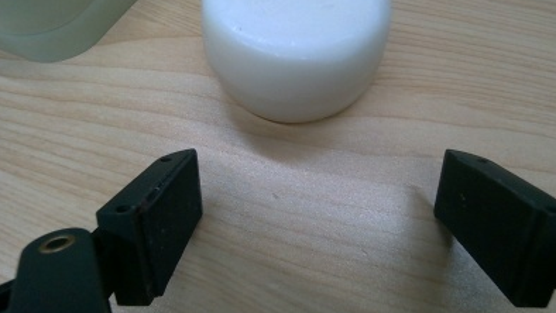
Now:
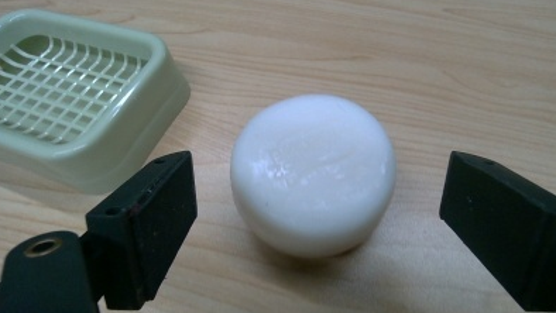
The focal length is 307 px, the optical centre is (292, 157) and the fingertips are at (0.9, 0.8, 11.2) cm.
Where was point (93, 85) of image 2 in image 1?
out of view
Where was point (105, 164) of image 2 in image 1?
[50, 16]
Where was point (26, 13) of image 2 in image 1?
out of view
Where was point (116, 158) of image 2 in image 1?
[68, 13]
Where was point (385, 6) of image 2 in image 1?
out of view
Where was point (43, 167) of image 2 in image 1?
out of view
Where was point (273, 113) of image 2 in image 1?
out of view
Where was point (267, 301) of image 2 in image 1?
[241, 166]
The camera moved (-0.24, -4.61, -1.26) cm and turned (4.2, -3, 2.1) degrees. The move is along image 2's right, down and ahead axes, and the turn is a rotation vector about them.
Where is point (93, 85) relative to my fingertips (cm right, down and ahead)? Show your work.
In image 1: out of view, so can't triangulate
Estimated depth ≈ 17.2 cm
Right of the camera = (x − centre x) × depth / focal length = (93 − 292) × 17.2 / 307 = -11.1 cm
Down from the camera = (y − centre y) × depth / focal length = (85 − 157) × 17.2 / 307 = -4.0 cm
Offset = (right, down, depth) − fingertips = (-11.1, -4.0, 17.2) − (0.9, 0.8, 11.2) = (-12.0, -4.8, 6.0) cm
If I closed now, would that point be between the fingertips? no
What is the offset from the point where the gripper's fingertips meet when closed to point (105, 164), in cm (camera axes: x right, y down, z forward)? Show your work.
In image 1: (50, 16)
Lens distortion: small
Corrected for the turn = (50, 16) rotated by (-4.2, 3, -2.1) degrees = (77, 55)
Shift in y = 55 − 164 = -109 px
Pixels from centre = 55 − 157 = -102 px
Depth = (focal length × move down − pixels from centre × move ahead) / shift = (307 × (-4.61) − (-102) × (-1.26)) / (-109) = (-1415.27 − 128.52) / (-109) = -1543.79 / (-109) = 14.2 cm
Right of the camera = (x − centre x) × depth / focal length = (105 − 292) × 14.2 / 307 = -8.6 cm
Down from the camera = (y − centre y) × depth / focal length = (164 − 157) × 14.2 / 307 = 0.3 cm
Offset = (right, down, depth) − fingertips = (-8.6, 0.3, 14.2) − (0.9, 0.8, 11.2) = (-9.5, -0.5, 3.0) cm
If I closed now, would that point be between the fingertips? no
